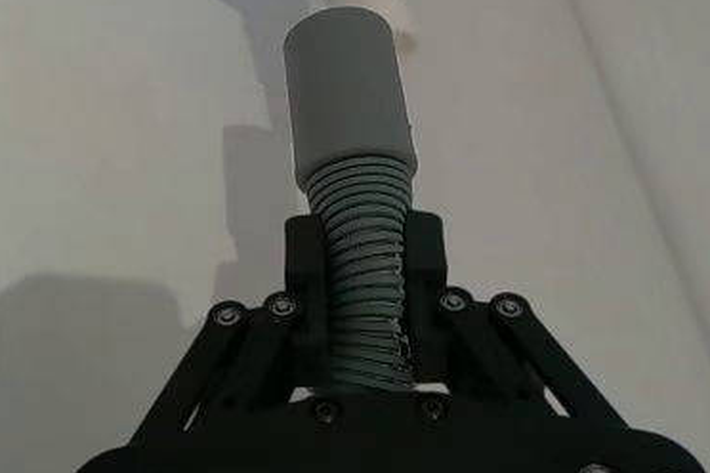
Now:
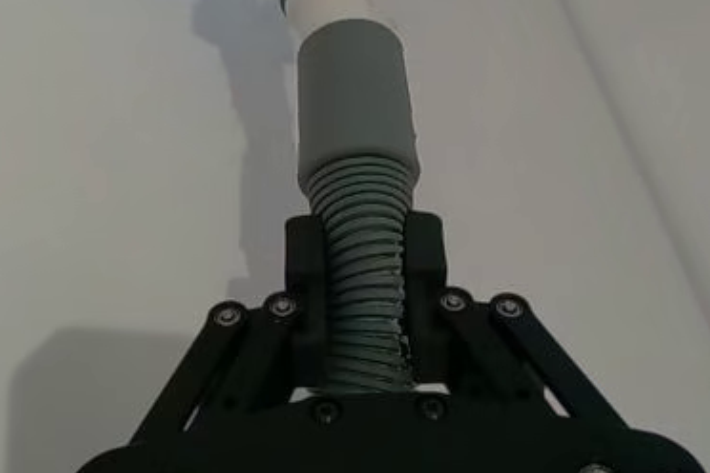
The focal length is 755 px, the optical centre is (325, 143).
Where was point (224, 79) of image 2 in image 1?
[244, 43]
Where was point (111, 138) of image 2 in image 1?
[142, 97]
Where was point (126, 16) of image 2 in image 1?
out of view
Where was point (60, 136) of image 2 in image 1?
[95, 93]
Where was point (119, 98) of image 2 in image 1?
[148, 58]
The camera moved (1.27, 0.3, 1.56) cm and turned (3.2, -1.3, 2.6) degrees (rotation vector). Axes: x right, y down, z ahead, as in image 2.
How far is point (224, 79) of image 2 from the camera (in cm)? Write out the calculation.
In image 1: (244, 43)
Lens distortion: small
With the camera's turn undone = (244, 43) rotated by (-3.2, 1.3, -2.6) degrees = (258, 89)
Parallax in x = 258 - 224 = 34 px
Pixels from centre = 258 - 325 = -67 px
Depth = (focal length · move right - pixels from centre · move ahead) / parallax = (755 · 1.27 - (-67) · 1.56) / 34 = (958.85 - (-104.52)) / 34 = 1063.37 / 34 = 31.3 cm
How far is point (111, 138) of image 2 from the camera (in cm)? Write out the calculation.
In image 1: (142, 97)
Lens distortion: small
With the camera's turn undone = (142, 97) rotated by (-3.2, 1.3, -2.6) degrees = (159, 147)
Parallax in x = 159 - 111 = 48 px
Pixels from centre = 159 - 325 = -166 px
Depth = (focal length · move right - pixels from centre · move ahead) / parallax = (755 · 1.27 - (-166) · 1.56) / 48 = (958.85 - (-258.96)) / 48 = 1217.81 / 48 = 25.4 cm
